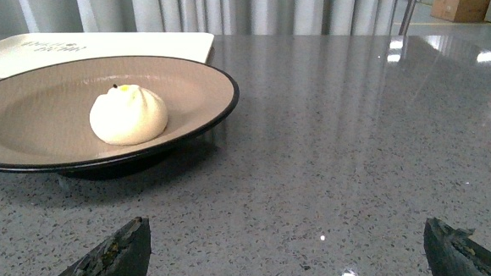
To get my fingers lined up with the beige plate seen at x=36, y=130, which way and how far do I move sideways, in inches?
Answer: left: 7.5 in
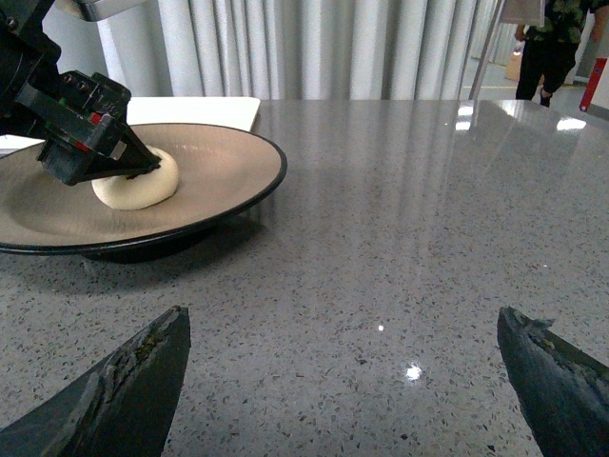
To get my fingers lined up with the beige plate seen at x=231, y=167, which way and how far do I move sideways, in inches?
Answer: left: 2.8 in
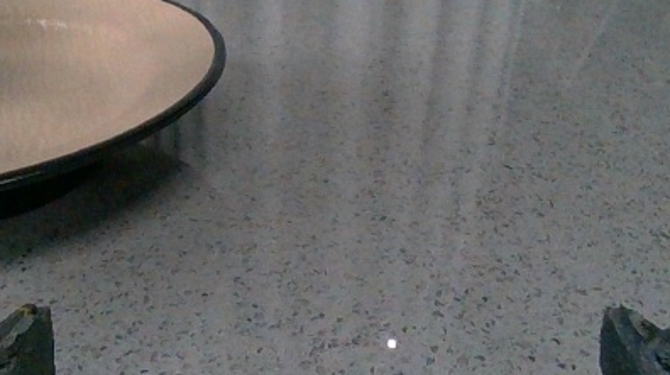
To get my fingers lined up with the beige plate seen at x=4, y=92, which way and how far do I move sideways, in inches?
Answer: left: 5.2 in
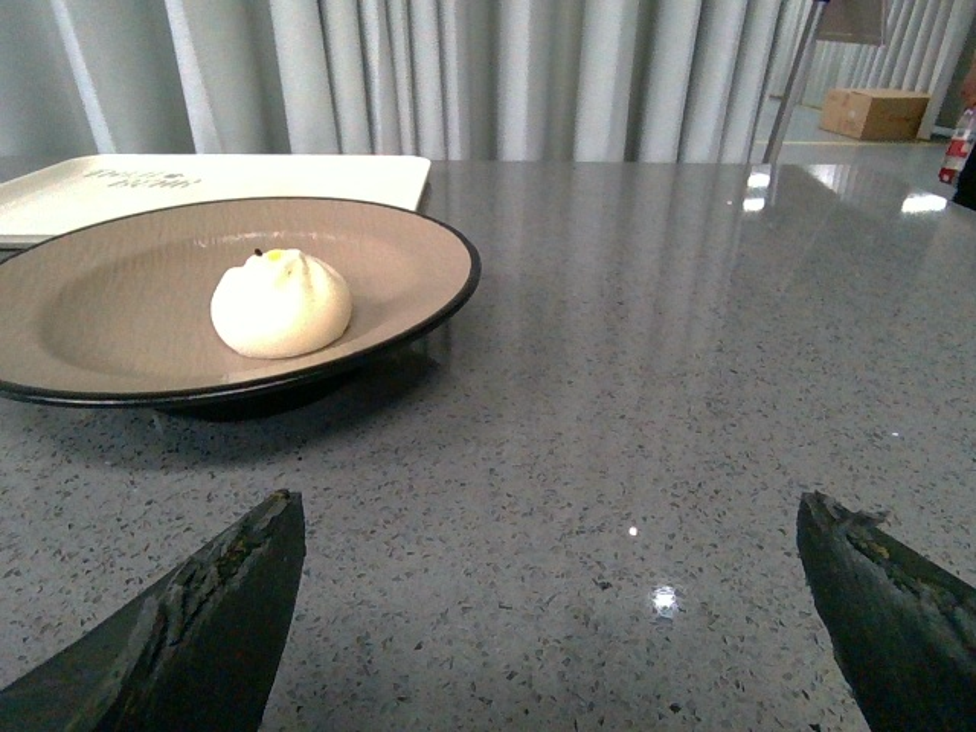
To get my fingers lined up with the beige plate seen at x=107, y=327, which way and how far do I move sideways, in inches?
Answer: left: 7.4 in
